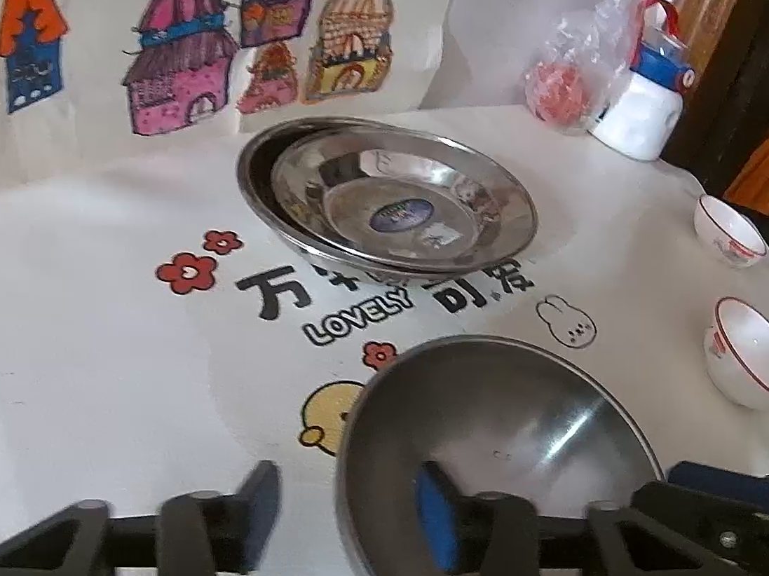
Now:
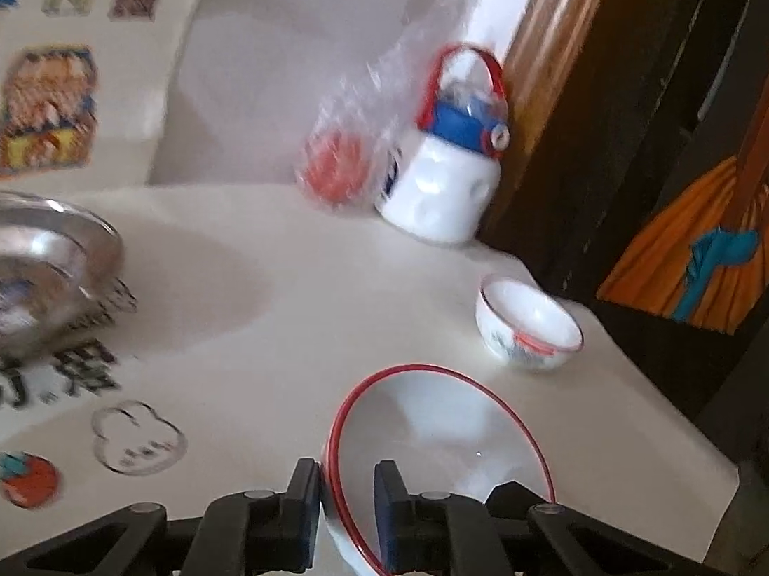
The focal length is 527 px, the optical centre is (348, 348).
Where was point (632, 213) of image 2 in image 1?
[754, 129]
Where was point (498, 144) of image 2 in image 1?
[686, 83]
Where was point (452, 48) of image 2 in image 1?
[649, 1]
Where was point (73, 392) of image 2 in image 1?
[509, 290]
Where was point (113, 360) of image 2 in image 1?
[518, 264]
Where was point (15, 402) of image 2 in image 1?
[476, 302]
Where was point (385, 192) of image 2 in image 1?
[599, 117]
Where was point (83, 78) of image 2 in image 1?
[383, 14]
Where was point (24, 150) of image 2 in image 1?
[335, 77]
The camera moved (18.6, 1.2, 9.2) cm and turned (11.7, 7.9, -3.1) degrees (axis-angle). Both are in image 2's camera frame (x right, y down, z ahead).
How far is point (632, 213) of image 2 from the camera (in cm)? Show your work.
Same point in image 1: (754, 129)
Lens distortion: too large to triangulate
Depth by eye ≈ 72.2 cm
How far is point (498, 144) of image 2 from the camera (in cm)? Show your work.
Same point in image 1: (686, 83)
Lens distortion: too large to triangulate
Depth by eye ≈ 45.0 cm
